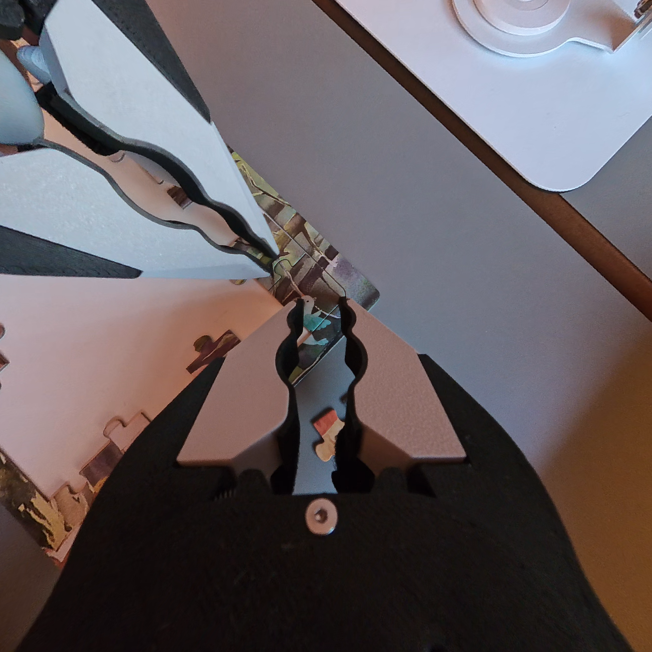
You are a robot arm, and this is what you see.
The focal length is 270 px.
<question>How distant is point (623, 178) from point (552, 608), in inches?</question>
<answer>9.5 in</answer>
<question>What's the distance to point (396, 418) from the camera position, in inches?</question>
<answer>2.9 in</answer>
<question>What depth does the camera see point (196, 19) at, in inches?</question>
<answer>6.7 in</answer>
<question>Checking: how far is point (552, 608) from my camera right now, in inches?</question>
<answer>1.6 in</answer>
